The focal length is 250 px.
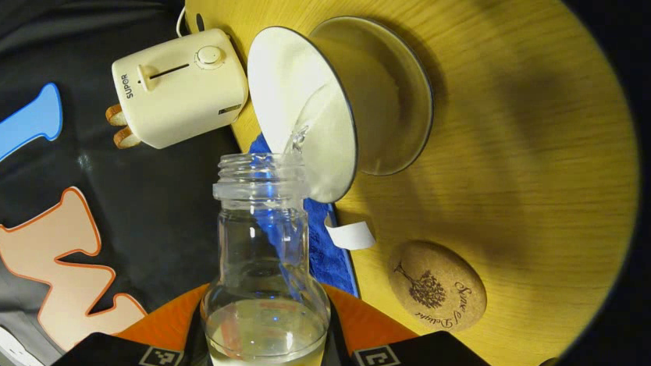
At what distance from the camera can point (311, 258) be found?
0.34m

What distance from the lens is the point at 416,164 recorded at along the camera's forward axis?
147mm

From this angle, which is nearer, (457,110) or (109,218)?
(457,110)

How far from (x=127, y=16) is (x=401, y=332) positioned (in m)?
0.82

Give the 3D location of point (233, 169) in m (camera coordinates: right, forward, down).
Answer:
(-0.035, 0.090, -0.006)

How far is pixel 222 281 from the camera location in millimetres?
92

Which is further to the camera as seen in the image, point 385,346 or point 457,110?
point 457,110

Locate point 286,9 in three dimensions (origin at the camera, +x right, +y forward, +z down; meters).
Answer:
(-0.021, 0.163, -0.168)

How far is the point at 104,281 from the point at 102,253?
0.07 m

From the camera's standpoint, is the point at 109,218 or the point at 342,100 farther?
the point at 109,218

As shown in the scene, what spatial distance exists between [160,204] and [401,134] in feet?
1.43

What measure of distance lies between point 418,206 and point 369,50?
111mm

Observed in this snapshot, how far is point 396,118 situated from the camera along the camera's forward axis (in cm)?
11.6

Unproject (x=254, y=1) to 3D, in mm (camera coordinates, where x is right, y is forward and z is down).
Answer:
(-59, 191, -220)

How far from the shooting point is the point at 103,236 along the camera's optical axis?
31.1 centimetres

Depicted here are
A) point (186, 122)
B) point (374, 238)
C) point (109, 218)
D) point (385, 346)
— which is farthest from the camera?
point (109, 218)

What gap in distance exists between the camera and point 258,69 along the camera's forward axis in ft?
0.40

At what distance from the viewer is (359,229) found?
0.715 feet

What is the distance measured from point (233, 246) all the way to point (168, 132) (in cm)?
27.1

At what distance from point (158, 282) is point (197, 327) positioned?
40.6 cm

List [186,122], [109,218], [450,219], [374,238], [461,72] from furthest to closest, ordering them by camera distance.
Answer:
1. [109,218]
2. [186,122]
3. [374,238]
4. [450,219]
5. [461,72]

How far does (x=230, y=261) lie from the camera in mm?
90

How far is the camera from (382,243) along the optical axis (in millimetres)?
213
